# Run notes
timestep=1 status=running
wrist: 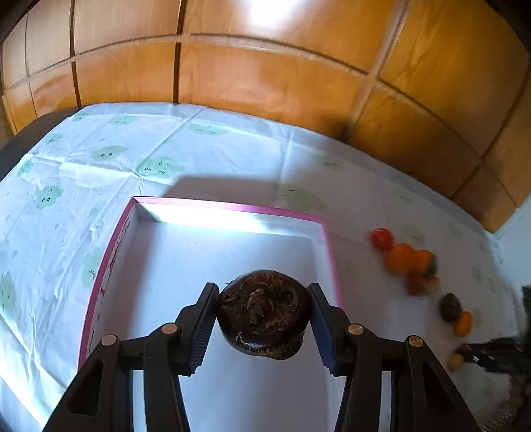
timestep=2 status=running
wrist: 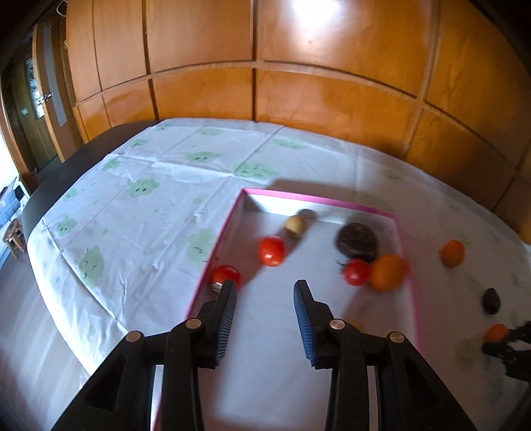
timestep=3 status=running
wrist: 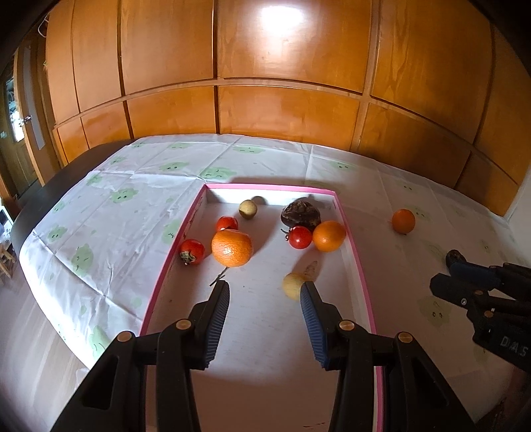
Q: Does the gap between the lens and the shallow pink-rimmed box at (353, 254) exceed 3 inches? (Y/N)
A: Y
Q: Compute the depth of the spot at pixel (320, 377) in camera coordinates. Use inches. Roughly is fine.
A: approximately 5 inches
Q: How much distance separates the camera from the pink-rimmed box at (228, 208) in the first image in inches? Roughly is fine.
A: approximately 8 inches
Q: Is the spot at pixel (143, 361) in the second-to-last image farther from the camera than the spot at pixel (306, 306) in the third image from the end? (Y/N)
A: N
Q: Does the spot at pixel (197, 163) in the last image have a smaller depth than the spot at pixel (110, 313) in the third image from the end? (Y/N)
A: N
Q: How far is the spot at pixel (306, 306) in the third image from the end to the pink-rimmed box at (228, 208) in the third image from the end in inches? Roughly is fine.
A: approximately 5 inches
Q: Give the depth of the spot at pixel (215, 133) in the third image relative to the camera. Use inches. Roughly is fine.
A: approximately 20 inches
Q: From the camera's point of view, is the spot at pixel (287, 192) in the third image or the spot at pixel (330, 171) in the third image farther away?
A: the spot at pixel (330, 171) in the third image
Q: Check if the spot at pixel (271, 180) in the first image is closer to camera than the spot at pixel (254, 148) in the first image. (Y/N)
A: Y
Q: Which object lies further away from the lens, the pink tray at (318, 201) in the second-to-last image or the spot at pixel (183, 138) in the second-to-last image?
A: the spot at pixel (183, 138) in the second-to-last image
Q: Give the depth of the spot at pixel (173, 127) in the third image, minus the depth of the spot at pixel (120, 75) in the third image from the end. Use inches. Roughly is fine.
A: 8 inches
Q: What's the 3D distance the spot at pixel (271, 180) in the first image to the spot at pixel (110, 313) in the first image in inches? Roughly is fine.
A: approximately 9 inches
